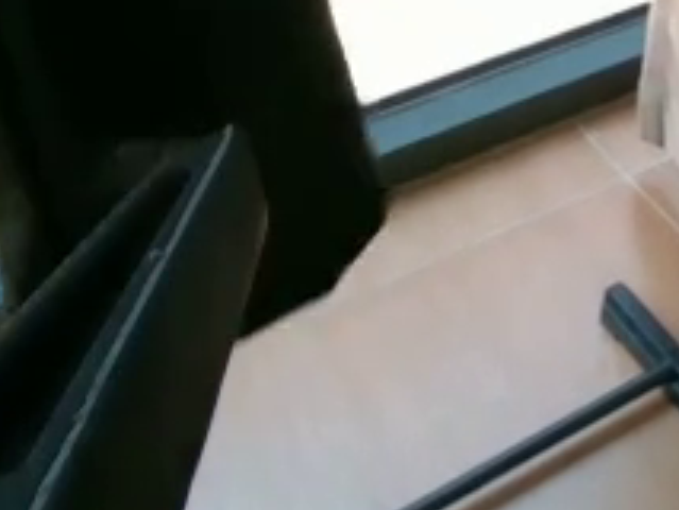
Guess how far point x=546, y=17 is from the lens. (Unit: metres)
1.346
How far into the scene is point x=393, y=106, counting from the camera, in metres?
1.343
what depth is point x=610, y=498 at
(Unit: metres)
0.957
